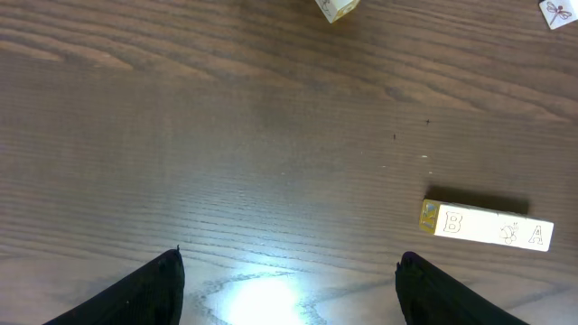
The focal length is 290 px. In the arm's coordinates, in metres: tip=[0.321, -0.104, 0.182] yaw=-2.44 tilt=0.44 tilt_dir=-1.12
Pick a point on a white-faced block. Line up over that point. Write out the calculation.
White-faced block: pixel (556, 19)
Where the gripper would land: (267, 191)
Offset right in the picture ≈ 0.287 m
Offset up in the picture ≈ 0.174 m
Picture right, in the arm's axes = (cos(yaw), sin(yaw)) = (cos(-2.44), sin(-2.44)) = (-0.764, -0.645)
Picture up, in the arm's axes = (-sin(yaw), cos(yaw)) = (0.645, -0.764)
Move = offset right × picture right + offset up × picture up = 0.287 × (-0.764, -0.645) + 0.174 × (0.645, -0.764) = (-0.107, -0.318) m
Goal = tip + move = (0.321, -0.104) + (-0.107, -0.318) = (0.214, -0.422) m
Distance to move = √((-0.107)² + (-0.318)²) = 0.336 m
Lined up to begin with (within 0.02 m)? 0.336 ≥ 0.02, so no
